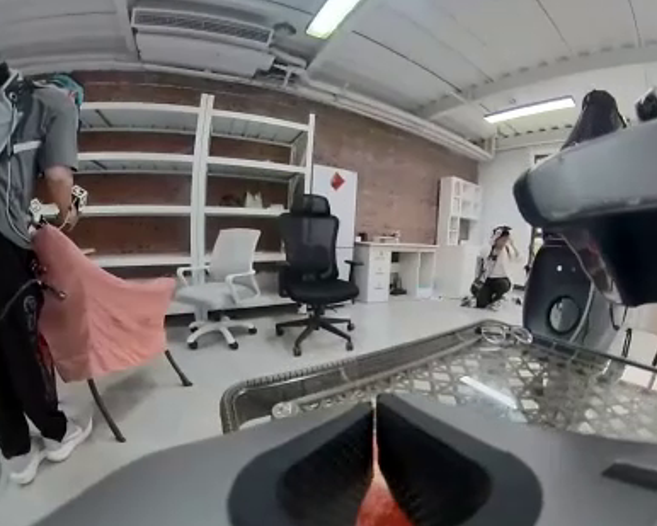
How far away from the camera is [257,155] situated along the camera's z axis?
2.49 meters

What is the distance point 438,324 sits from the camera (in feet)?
7.08

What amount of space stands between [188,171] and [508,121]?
13.834 ft

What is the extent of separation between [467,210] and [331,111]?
8.780 ft

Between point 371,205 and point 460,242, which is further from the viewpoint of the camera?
point 460,242

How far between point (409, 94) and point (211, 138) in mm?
2428

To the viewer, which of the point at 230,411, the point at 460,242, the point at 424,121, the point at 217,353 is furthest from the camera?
the point at 460,242

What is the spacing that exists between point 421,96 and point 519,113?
125.4cm

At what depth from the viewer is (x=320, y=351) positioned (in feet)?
5.25

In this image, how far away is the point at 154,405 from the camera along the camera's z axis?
95.1 centimetres

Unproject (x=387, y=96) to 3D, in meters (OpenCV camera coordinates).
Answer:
(0.725, -2.207, 3.004)

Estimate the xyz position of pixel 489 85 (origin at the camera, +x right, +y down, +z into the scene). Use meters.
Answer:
(1.733, -2.019, 2.228)

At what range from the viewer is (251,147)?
8.046 feet

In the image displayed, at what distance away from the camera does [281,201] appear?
2.64m

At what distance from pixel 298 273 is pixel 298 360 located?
64.1 cm

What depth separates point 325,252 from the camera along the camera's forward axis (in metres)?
1.96

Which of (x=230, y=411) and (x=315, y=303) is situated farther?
(x=315, y=303)

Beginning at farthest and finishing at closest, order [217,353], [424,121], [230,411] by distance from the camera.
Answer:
[424,121] > [217,353] > [230,411]

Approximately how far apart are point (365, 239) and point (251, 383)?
9.805 ft

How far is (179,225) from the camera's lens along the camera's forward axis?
2.24m

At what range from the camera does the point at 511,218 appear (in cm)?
378.5

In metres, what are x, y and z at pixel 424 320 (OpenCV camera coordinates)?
(0.896, 0.542, 2.254)

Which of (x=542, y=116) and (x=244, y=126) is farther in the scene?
(x=542, y=116)
